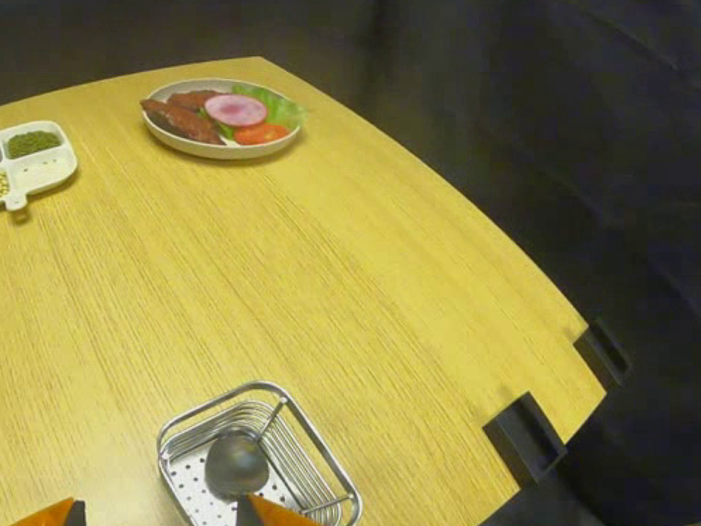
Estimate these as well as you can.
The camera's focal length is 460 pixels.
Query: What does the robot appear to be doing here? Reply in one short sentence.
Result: The gripper seems to be reaching toward the metal basket, perhaps to handle the rounded item inside it.
Query: How far into the scene is the table near (124, 282), counting from the camera?
Result: 34.0 centimeters
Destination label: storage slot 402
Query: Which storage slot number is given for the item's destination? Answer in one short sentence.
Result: The destination is storage slot 402.
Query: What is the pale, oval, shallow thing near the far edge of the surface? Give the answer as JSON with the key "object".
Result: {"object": "plate of food"}
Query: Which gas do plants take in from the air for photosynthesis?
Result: Carbon dioxide
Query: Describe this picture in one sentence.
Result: A light wood table holds a plate of food, a white divided tray partly out of view and a metal wire basket with a rounded grey item inside, against a dark background.
Query: Is the surface at (10, 88) located more distant from the camera compared to the divided snack tray near (6, 164)?
Result: yes
Query: How far is the table near (124, 282) away from the surface at (454, 451)?
Result: 30.8 centimeters
